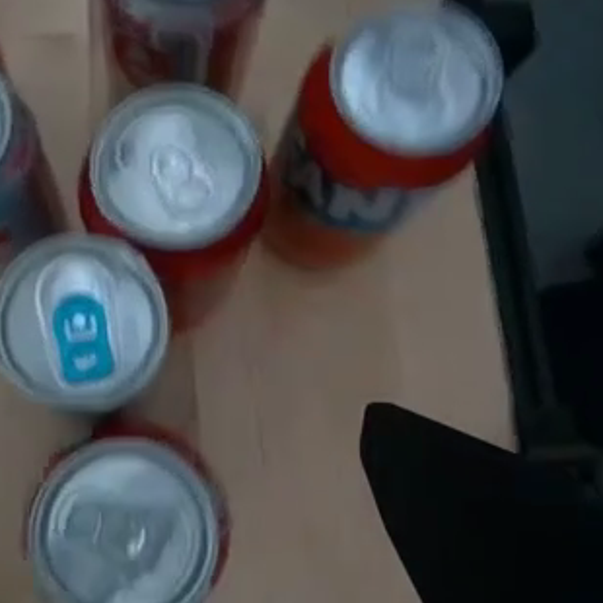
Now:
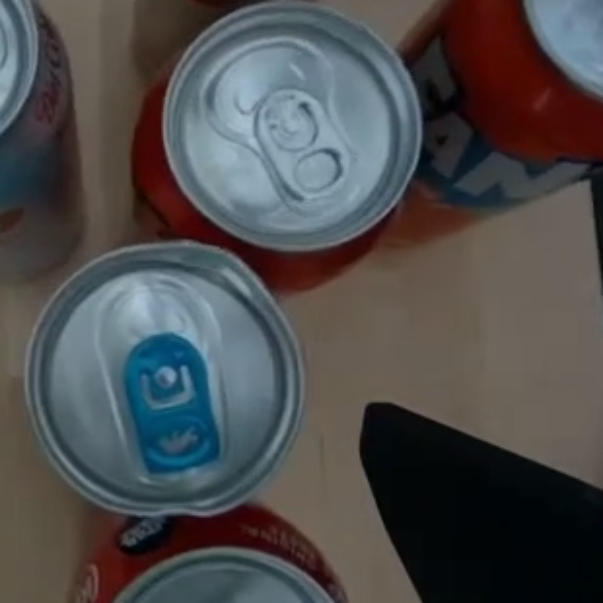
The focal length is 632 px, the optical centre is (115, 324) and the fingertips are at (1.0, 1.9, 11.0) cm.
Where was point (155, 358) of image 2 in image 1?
[72, 308]
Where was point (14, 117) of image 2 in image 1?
out of view
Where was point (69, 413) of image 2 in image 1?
[18, 343]
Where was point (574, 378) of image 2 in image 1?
[474, 372]
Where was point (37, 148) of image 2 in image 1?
[12, 185]
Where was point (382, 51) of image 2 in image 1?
[237, 116]
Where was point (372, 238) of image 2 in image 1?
[241, 242]
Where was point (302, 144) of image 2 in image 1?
[180, 177]
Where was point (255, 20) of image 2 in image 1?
[148, 98]
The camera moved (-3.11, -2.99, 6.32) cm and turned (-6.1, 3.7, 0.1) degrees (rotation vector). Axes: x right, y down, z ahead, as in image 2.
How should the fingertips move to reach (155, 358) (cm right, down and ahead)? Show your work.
In image 1: (72, 308)
Lens distortion: small
Without the rotation = (72, 308) rotated by (6.1, -3.7, -0.1) degrees = (30, 240)
Shift in x = 30 - 155 = -125 px
Pixels from centre = 30 - 115 = -85 px
Depth = (focal length × move right - pixels from centre × move ahead) / shift = (632 × (-3.11) - (-85) × 6.32) / (-125) = (-1965.52 - (-537.2)) / (-125) = -1428.32 / (-125) = 11.4 cm
Right of the camera = (x - centre x) × depth / focal length = (155 - 115) × 11.4 / 632 = 0.7 cm
Down from the camera = (y - centre y) × depth / focal length = (358 - 324) × 11.4 / 632 = 0.6 cm
From the fingertips = (right, down, depth) - fingertips = (0.7, 0.6, 11.4) - (1.0, 1.9, 11.0) = (-0.3, -1.3, 0.4) cm
If I closed now, would that point be between the fingertips? maybe
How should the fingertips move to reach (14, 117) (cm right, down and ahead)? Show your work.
In image 1: out of view, so can't triangulate
Depth ≈ 13.4 cm
Right of the camera = (x - centre x) × depth / focal length = (14 - 115) × 13.4 / 632 = -2.1 cm
Down from the camera = (y - centre y) × depth / focal length = (117 - 324) × 13.4 / 632 = -4.4 cm
From the fingertips = (right, down, depth) - fingertips = (-2.1, -4.4, 13.4) - (1.0, 1.9, 11.0) = (-3.1, -6.3, 2.4) cm
If I closed now, would that point be between the fingertips? no
